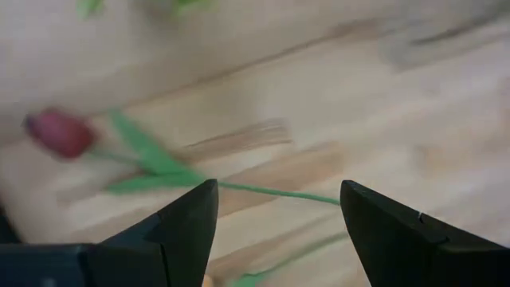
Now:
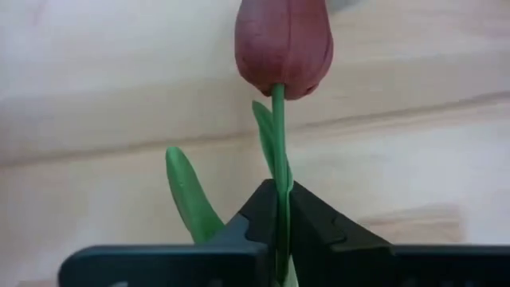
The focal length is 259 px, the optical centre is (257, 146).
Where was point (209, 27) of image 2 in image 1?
[111, 41]
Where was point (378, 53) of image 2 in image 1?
[232, 31]
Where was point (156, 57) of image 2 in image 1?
[84, 67]
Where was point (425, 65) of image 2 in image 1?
[269, 32]
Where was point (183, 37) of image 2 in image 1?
[97, 51]
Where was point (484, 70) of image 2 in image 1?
[317, 25]
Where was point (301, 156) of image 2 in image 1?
[191, 109]
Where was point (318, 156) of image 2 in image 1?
[202, 107]
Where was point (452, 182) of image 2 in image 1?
[300, 107]
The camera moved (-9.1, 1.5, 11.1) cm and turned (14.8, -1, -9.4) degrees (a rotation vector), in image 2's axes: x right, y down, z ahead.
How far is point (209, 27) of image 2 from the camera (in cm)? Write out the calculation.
Same point in image 1: (111, 41)
Lens distortion: small
Without the rotation = (111, 41) rotated by (-14.8, 1, 9.4) degrees = (140, 94)
Parallax in x = 140 - 209 = -69 px
Pixels from centre = 140 - 257 = -117 px
Depth = (focal length · move right - pixels from centre · move ahead) / parallax = (259 · (-9.1) - (-117) · 11.1) / (-69) = (-2356.9 - (-1298.7)) / (-69) = -1058.2 / (-69) = 15.3 cm
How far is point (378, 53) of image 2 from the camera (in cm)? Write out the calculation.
Same point in image 1: (232, 31)
Lens distortion: small
Without the rotation = (232, 31) rotated by (-14.8, 1, 9.4) degrees = (251, 102)
Parallax in x = 251 - 378 = -127 px
Pixels from centre = 251 - 257 = -6 px
Depth = (focal length · move right - pixels from centre · move ahead) / parallax = (259 · (-9.1) - (-6) · 11.1) / (-127) = (-2356.9 - (-66.6)) / (-127) = -2290.3 / (-127) = 18.0 cm
